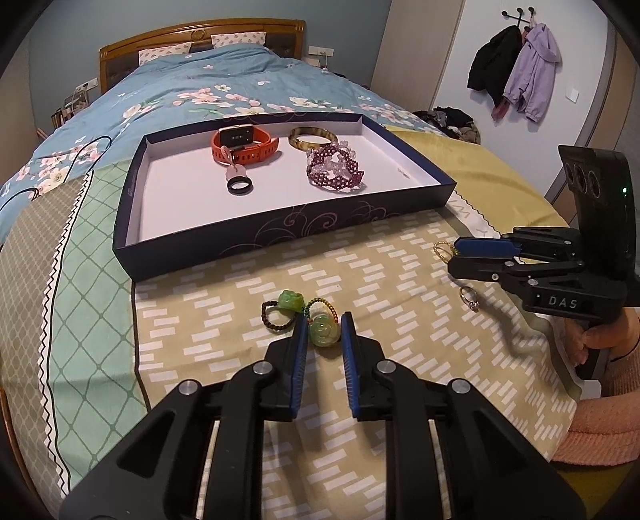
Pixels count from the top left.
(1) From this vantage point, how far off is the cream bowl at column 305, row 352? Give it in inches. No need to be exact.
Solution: not visible
